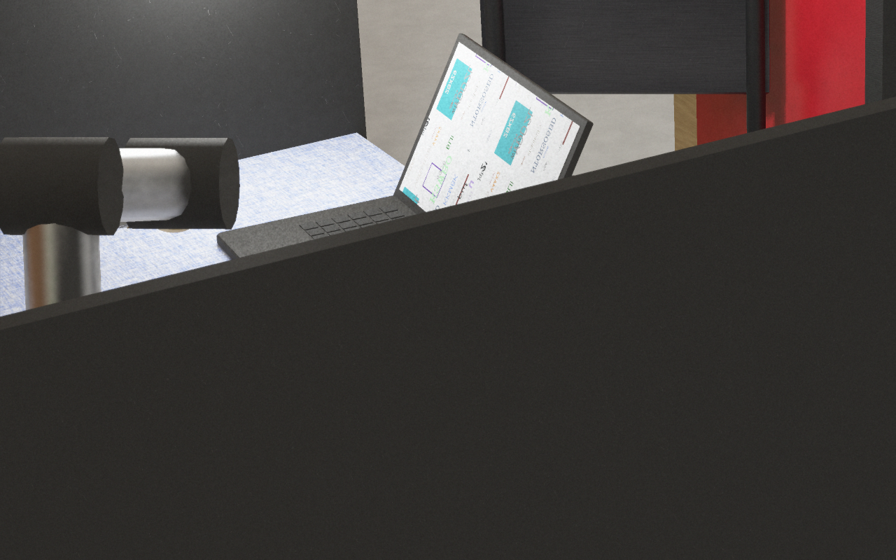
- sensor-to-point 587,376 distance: 1.97 m
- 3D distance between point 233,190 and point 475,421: 0.69 m
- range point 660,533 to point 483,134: 0.94 m
